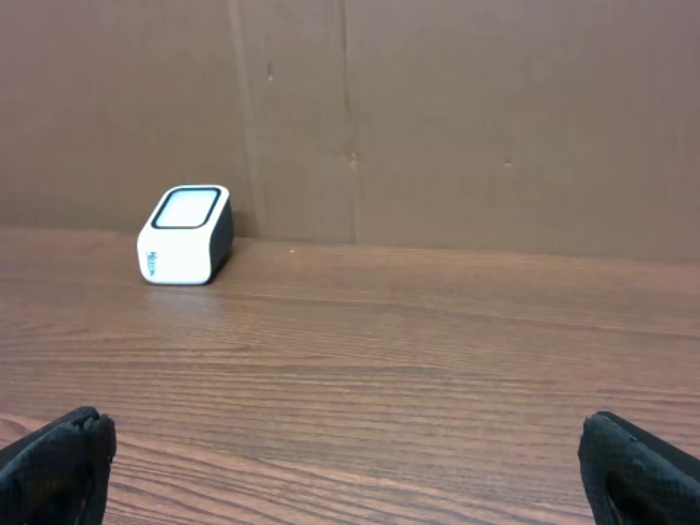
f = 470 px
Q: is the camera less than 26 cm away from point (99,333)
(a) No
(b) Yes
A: (a) No
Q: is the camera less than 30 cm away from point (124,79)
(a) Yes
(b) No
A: (b) No
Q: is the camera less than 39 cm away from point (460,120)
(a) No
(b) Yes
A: (a) No
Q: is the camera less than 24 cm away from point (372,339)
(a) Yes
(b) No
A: (b) No
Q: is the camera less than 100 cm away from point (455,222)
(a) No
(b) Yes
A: (b) Yes
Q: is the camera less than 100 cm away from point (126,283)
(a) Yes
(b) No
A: (a) Yes
